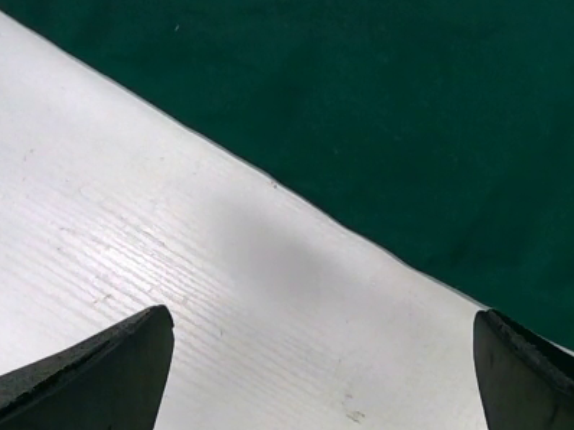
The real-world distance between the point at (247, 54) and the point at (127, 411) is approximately 19.6 centimetres.
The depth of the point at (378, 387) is 29.3 centimetres.
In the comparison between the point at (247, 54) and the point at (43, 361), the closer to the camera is the point at (43, 361).
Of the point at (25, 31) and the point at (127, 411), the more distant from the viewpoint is the point at (25, 31).
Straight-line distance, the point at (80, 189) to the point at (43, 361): 18.9 centimetres.
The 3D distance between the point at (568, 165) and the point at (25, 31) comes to 26.4 centimetres.
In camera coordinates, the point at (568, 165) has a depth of 26.7 centimetres.
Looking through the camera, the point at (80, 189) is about 28.3 centimetres away.
